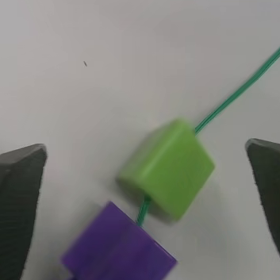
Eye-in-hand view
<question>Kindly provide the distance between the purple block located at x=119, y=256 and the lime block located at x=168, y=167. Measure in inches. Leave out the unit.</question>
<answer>1.4</answer>
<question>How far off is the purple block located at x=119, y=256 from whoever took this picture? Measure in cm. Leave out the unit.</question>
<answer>10.5</answer>
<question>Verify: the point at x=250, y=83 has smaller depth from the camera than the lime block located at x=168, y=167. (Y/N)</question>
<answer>N</answer>
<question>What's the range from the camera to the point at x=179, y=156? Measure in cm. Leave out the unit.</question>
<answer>12.1</answer>
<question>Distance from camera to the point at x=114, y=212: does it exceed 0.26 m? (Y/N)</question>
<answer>N</answer>
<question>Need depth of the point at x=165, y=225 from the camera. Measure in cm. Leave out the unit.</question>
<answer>13.1</answer>
